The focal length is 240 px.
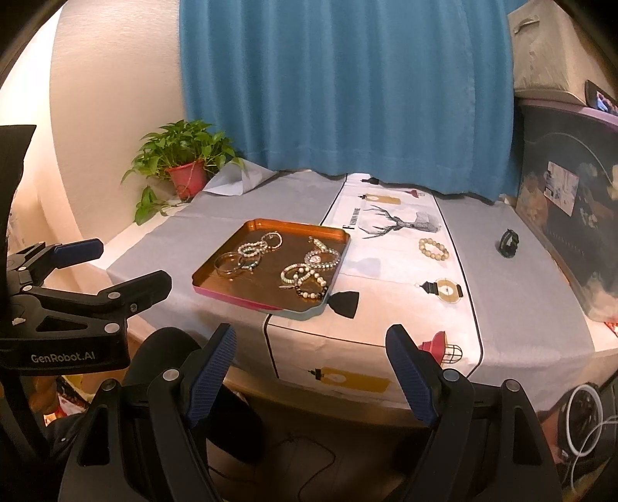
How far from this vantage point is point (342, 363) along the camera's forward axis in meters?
0.33

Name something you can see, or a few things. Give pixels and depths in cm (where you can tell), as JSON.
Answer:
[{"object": "single beaded bracelet", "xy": [433, 249]}, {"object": "orange tray", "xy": [227, 293], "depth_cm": 39.4}, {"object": "white runner", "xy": [386, 270], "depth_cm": 42.0}]

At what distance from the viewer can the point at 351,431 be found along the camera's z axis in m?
0.60

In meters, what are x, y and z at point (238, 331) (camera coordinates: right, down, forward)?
(-0.117, 0.115, 0.363)

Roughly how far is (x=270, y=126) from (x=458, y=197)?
732mm

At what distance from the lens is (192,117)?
808mm

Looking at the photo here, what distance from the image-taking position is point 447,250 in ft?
1.52

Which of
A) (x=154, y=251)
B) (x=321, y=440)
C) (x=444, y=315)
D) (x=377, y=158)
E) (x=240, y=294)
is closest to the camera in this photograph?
(x=444, y=315)

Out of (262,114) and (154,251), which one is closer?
(154,251)

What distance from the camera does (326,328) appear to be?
0.33 meters

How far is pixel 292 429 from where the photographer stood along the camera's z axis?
62.0cm

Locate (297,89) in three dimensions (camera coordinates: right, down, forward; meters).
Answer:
(-0.045, -0.624, 0.698)

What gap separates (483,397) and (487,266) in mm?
476

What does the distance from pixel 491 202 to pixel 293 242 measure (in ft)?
2.54

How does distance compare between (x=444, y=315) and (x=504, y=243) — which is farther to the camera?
(x=504, y=243)

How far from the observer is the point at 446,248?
46.9 cm

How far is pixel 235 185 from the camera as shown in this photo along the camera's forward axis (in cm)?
80.1

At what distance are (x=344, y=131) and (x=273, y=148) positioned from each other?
27.0cm
